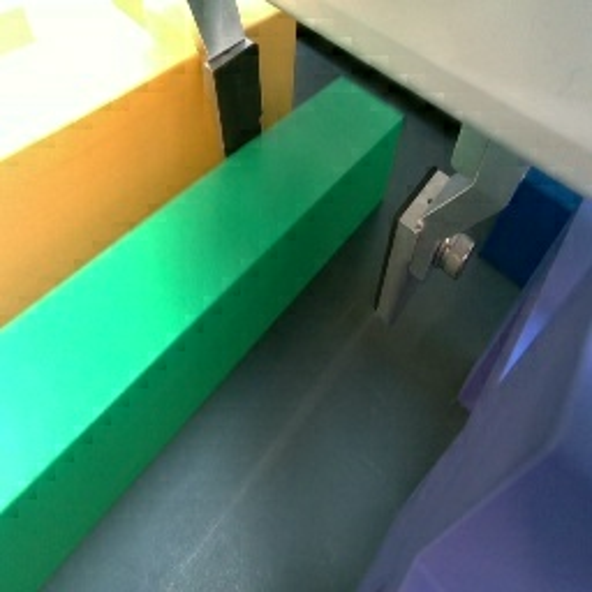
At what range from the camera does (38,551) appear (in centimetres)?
9.6

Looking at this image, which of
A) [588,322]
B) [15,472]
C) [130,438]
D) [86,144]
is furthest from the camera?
[86,144]

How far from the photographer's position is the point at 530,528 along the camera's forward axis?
34 millimetres

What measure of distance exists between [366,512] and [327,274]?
3.08 inches

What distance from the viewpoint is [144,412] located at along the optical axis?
0.107 m

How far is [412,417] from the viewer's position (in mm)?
136

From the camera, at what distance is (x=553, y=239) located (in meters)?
0.151

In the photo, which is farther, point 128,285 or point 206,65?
point 206,65

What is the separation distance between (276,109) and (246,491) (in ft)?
0.488

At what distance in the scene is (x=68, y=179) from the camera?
0.129 metres

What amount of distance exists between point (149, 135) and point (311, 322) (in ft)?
0.290

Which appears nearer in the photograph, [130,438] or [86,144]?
[130,438]

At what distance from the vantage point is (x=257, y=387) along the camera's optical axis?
5.44 inches

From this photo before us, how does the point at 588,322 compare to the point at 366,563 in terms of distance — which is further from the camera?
the point at 366,563

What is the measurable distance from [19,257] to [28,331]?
1.57 inches

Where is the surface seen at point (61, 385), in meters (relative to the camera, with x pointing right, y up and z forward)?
(-0.060, -0.018, 0.095)

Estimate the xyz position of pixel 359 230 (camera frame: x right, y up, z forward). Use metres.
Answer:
(0.035, 0.025, 0.182)

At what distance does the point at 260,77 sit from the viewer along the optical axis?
0.178m

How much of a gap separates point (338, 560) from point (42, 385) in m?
0.094

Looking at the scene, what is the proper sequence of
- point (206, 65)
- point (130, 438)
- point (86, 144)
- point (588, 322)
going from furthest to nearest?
point (206, 65)
point (86, 144)
point (130, 438)
point (588, 322)

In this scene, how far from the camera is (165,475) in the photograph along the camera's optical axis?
12.1 centimetres

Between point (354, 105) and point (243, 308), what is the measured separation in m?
0.094

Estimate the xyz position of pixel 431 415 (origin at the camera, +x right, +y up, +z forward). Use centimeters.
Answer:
(5.4, -3.4, 13.7)
